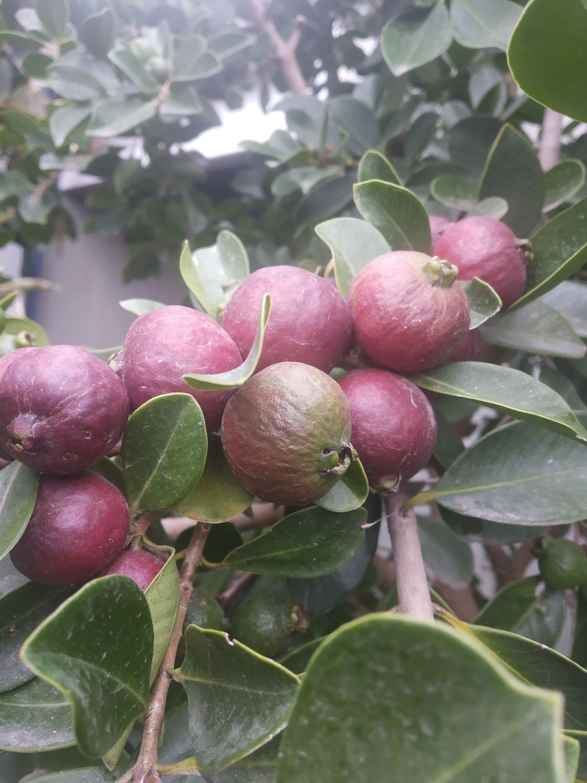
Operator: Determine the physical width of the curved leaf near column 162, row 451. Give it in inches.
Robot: It measures about 0.9 inches.
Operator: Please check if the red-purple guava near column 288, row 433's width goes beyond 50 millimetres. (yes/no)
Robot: no
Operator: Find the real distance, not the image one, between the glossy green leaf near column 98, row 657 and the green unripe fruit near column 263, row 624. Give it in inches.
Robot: Close to 3.7 inches.
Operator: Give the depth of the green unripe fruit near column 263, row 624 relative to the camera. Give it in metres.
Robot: It's roughly 0.228 metres from the lens.
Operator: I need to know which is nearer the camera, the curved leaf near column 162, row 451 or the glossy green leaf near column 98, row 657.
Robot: The glossy green leaf is nearer.
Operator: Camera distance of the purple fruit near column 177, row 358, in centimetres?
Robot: It's about 17.0 centimetres away.
